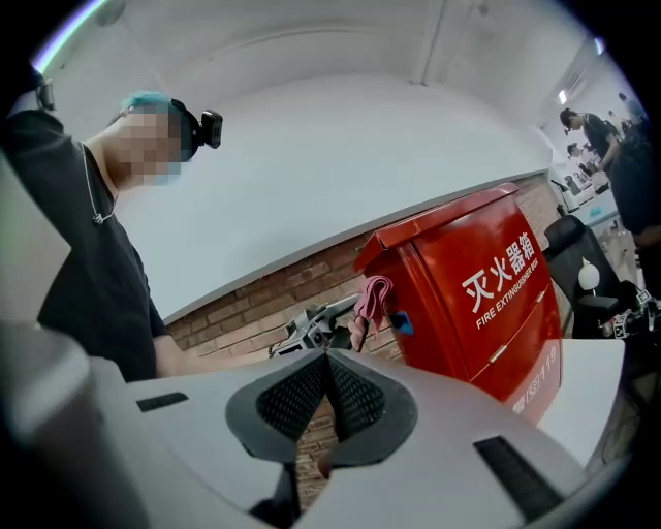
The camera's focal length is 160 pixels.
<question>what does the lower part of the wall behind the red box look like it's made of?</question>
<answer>tan-brown brick</answer>
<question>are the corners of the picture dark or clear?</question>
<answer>they're dark, with a black rounded border from the wide lens.</answer>
<question>what is distance of the cloth located at (374,297) to the camera
Roughly is fine.</question>
<answer>23 cm, roughly.</answer>
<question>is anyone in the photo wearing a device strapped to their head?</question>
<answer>yes, the person on the left</answer>
